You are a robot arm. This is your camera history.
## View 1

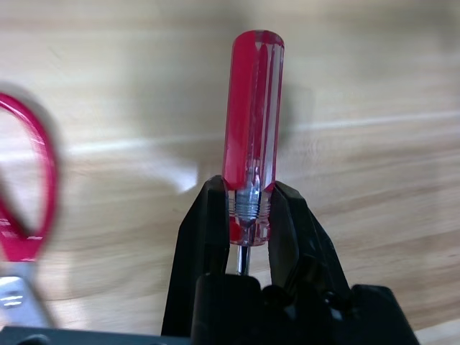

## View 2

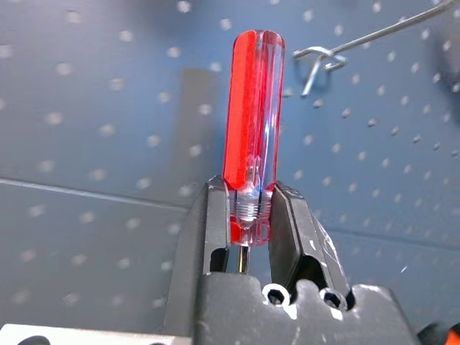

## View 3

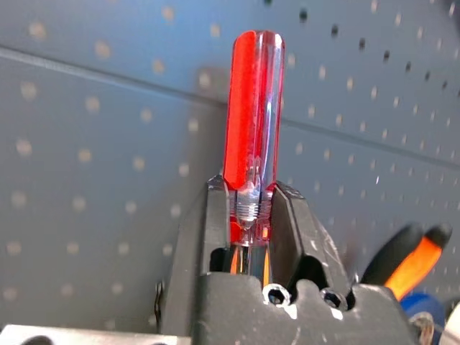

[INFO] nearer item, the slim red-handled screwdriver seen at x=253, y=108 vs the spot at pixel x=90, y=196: The slim red-handled screwdriver seen at x=253, y=108
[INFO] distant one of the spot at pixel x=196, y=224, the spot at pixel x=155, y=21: The spot at pixel x=155, y=21
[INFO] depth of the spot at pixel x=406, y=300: 10.4 in
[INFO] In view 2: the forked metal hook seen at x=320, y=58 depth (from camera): 7.3 in
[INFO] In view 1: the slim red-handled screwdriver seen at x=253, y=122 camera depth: 4.6 in
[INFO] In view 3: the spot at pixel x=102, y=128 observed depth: 5.4 in
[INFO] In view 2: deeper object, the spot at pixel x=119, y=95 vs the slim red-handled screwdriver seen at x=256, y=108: The spot at pixel x=119, y=95
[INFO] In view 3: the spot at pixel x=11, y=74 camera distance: 4.7 in
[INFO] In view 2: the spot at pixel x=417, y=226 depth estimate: 9.2 in
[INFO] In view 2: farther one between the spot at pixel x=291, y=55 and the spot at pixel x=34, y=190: The spot at pixel x=291, y=55
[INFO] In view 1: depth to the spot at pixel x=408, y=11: 7.2 in
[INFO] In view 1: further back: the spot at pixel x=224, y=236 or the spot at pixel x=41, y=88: The spot at pixel x=41, y=88
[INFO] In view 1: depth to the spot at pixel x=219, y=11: 6.5 in
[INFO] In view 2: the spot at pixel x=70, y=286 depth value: 6.4 in
